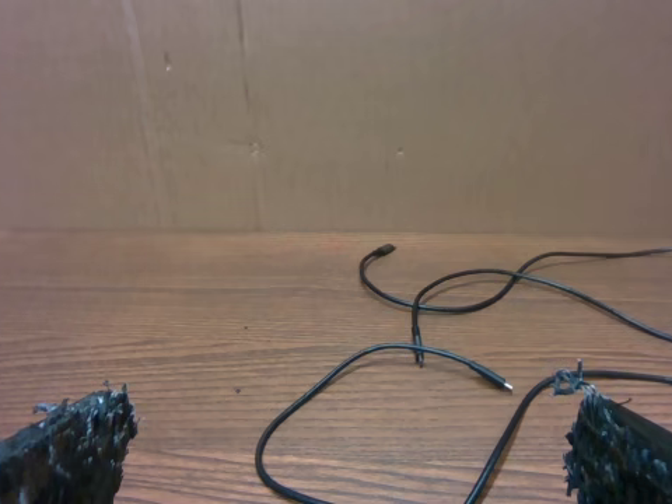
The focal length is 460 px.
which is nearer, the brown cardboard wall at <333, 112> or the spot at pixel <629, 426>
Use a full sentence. The brown cardboard wall at <333, 112> and the spot at pixel <629, 426> differ in depth, and the closer of them is the spot at pixel <629, 426>.
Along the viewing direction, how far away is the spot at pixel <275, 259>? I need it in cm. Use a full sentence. Measured from the camera, the spot at pixel <275, 259> is 57.2 cm away.
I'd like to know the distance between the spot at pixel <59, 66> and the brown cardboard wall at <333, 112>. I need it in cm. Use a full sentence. The brown cardboard wall at <333, 112> lies at a distance from the spot at pixel <59, 66> of about 35.5 cm.
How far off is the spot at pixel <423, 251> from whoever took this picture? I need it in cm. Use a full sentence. Measured from the camera, the spot at pixel <423, 251> is 57.7 cm away.
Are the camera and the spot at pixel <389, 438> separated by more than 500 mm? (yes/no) no
